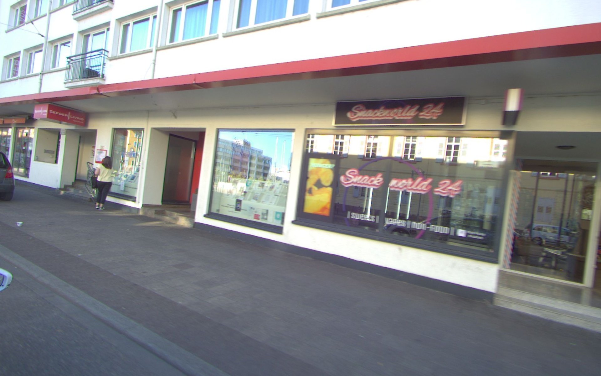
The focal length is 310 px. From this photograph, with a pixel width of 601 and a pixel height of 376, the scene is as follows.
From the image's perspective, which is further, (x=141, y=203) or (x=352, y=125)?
(x=141, y=203)

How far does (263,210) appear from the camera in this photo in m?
8.16

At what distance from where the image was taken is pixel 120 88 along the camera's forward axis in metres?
8.12

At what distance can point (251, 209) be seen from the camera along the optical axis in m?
8.38

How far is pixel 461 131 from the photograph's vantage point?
546 centimetres

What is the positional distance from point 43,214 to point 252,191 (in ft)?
18.6

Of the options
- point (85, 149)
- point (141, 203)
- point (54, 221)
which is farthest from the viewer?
point (85, 149)

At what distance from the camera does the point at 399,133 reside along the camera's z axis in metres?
6.03

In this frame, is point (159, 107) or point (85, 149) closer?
point (159, 107)

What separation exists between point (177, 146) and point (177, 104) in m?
6.20

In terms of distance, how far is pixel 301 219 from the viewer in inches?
276

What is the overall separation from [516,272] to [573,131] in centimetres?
338

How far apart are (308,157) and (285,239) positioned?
1.91 metres

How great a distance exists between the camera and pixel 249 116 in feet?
26.2

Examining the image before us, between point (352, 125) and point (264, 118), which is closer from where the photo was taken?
point (352, 125)

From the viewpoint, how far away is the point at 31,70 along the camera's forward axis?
1604 cm

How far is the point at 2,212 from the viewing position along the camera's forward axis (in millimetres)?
7853

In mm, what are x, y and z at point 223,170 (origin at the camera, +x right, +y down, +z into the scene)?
(-2284, -719, 8984)

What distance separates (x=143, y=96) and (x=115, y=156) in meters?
4.30

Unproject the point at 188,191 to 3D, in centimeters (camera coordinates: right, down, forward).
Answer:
(-435, -19, 1190)

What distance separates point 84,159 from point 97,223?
431 inches

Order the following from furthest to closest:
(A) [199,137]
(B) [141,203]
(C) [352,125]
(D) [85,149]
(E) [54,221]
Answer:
(D) [85,149] → (A) [199,137] → (B) [141,203] → (E) [54,221] → (C) [352,125]

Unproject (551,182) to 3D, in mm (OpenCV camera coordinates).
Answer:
(8810, -470, 10887)
